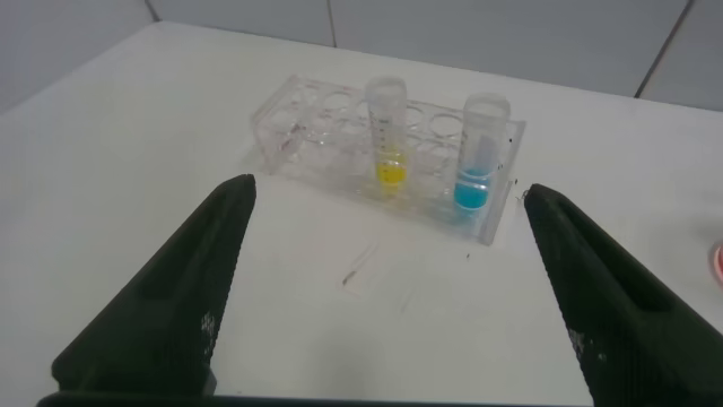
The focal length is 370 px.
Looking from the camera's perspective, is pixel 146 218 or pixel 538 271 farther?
pixel 146 218

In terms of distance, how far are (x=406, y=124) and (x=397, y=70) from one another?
0.704ft

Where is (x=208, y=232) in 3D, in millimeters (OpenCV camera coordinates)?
(-37, 6, 90)

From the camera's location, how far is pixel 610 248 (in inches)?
3.41

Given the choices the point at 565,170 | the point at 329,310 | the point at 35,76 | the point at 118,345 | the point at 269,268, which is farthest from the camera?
the point at 35,76

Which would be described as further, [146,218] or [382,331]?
[146,218]

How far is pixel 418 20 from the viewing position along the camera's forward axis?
465 millimetres

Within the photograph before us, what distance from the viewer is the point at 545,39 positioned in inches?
16.28

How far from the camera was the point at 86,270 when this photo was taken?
1.134 ft

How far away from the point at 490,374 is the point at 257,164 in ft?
1.01

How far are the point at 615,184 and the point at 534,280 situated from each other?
13.9 cm

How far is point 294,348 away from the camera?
0.920ft

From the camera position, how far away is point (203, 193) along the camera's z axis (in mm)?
393

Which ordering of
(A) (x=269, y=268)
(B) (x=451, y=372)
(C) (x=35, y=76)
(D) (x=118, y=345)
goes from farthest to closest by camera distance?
(C) (x=35, y=76), (A) (x=269, y=268), (B) (x=451, y=372), (D) (x=118, y=345)

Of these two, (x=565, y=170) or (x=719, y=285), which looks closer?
(x=719, y=285)

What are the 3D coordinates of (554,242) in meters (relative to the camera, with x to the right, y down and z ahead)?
(0.054, 0.010, 0.101)

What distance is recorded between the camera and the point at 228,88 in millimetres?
516

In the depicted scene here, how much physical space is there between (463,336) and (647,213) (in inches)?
8.11

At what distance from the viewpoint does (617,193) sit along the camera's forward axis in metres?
0.34

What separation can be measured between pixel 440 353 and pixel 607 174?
0.24 meters

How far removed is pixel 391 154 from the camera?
308 mm

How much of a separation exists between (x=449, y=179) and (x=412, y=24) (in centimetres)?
25.3

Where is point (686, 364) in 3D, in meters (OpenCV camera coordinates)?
(0.057, 0.027, 0.064)
